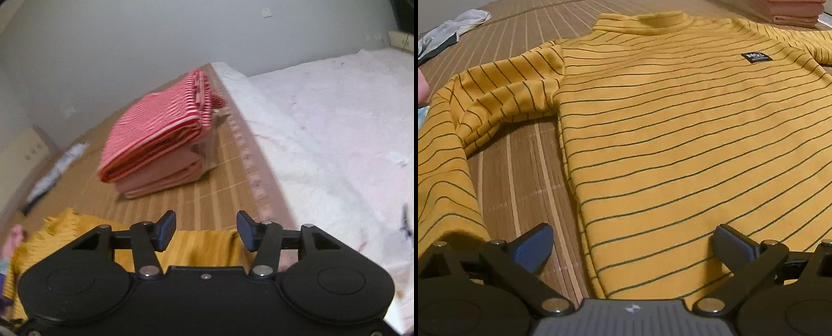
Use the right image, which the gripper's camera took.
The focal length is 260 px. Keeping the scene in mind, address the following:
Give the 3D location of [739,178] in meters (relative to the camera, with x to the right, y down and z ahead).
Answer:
(0.078, 0.007, 0.169)

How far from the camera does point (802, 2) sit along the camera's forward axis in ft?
1.332

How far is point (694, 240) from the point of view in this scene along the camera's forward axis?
0.467 ft

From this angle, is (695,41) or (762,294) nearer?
(762,294)

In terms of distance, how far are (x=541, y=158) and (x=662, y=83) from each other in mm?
136

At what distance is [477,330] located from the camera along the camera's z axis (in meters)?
0.047

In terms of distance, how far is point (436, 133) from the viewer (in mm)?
175

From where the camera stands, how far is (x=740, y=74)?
26.2 centimetres

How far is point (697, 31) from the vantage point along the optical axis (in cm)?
33.4

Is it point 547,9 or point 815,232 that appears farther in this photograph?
point 547,9

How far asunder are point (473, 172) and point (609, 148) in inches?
4.83

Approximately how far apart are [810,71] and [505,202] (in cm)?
37.0

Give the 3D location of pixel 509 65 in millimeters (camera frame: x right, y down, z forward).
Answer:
(-126, -112, 253)

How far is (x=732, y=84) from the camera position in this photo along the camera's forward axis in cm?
25.0

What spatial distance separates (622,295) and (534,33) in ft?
1.637

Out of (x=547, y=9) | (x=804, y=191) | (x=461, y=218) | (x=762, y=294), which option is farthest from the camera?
(x=547, y=9)

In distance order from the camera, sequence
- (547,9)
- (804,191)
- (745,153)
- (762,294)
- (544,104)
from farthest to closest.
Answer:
(547,9) > (544,104) > (745,153) > (804,191) > (762,294)

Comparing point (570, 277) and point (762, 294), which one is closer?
point (762, 294)

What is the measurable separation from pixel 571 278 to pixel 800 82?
12.35 inches

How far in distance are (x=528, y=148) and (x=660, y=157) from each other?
4.48 inches

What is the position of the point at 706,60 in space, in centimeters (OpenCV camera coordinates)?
(9.4, -12.6, 28.0)

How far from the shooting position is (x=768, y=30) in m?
0.315

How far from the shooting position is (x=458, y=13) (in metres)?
1.191
